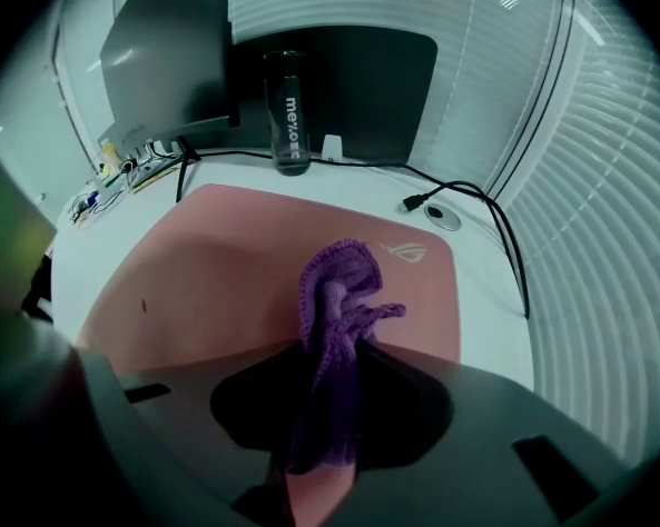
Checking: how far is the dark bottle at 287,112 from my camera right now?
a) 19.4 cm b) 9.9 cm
a)
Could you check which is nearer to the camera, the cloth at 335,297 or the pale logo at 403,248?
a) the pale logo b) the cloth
b)
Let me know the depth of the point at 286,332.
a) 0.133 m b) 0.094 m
a)
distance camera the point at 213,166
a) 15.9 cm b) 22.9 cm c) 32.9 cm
c)
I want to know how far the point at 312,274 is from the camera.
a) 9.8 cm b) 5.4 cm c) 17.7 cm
a)
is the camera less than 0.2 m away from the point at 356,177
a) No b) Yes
a)
